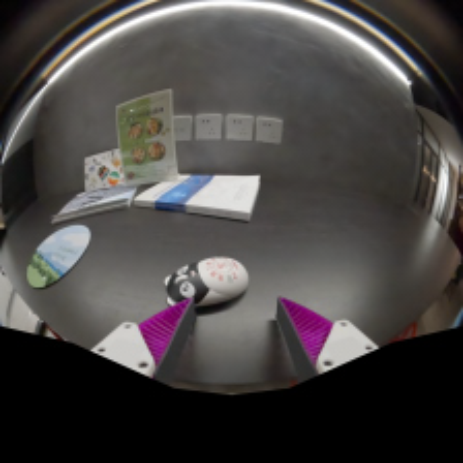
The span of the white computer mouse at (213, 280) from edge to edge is 4.6 cm.
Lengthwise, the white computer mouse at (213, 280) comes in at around 9.2 cm.
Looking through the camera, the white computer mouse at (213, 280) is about 18.5 cm away.
